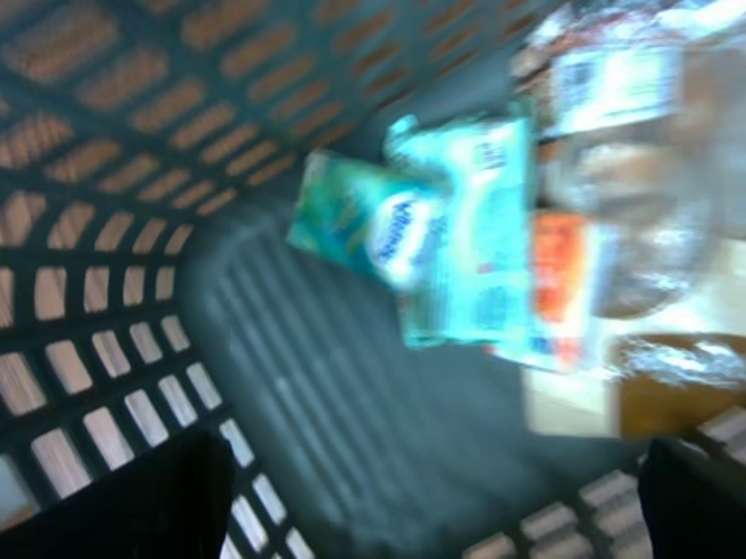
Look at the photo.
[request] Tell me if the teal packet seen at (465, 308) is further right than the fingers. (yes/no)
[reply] yes
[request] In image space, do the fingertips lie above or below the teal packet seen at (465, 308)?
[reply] below
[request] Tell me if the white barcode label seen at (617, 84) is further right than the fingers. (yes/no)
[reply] yes
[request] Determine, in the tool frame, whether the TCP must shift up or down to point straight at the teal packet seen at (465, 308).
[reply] down
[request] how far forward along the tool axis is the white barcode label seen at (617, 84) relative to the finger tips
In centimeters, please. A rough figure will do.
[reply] 18 cm
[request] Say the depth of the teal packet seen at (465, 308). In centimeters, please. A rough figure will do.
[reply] 24 cm
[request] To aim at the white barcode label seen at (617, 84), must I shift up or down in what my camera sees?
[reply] up
